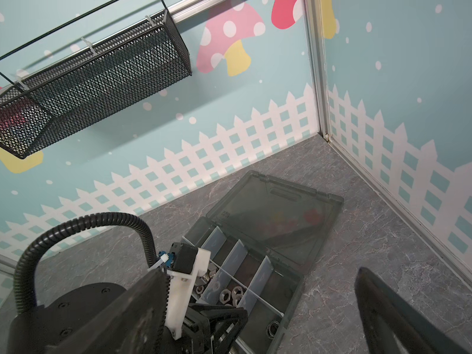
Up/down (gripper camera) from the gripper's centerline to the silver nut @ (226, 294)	down
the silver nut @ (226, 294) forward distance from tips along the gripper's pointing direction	196 mm
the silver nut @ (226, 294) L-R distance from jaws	left: 66 mm
